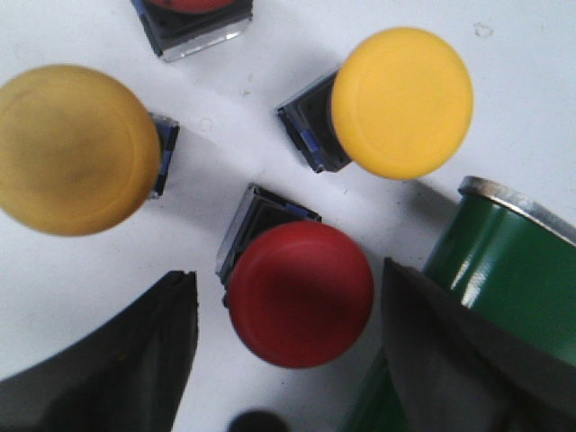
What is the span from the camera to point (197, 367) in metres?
0.19

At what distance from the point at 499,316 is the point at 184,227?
0.12 metres

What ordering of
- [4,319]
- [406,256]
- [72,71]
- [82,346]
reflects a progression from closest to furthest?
[82,346], [72,71], [4,319], [406,256]

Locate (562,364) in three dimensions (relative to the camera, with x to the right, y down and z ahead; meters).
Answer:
(0.042, 0.026, 0.069)

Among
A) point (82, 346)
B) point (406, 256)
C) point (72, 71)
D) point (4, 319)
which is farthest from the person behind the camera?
point (406, 256)

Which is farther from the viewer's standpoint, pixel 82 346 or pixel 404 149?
pixel 404 149

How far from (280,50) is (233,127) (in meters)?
0.04

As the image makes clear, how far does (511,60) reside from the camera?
0.20 m

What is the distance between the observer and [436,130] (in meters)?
0.12

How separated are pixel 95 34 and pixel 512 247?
160 mm

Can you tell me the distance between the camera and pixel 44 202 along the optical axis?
0.10 m

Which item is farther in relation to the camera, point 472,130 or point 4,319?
point 472,130

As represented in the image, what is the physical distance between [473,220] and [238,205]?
9.1cm

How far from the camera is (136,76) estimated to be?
0.558 feet

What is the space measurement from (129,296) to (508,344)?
0.15 metres

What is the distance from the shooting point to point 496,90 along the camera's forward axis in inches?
7.98

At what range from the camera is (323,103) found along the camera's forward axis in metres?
0.14

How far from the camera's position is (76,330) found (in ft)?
0.58

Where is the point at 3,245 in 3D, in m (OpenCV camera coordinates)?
(-0.107, 0.018, 0.168)

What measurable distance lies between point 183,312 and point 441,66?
0.09 meters

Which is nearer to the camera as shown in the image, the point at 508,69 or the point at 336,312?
the point at 336,312

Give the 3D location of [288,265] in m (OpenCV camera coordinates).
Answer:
(0.000, 0.017, 0.112)

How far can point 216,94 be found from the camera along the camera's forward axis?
17.7 centimetres
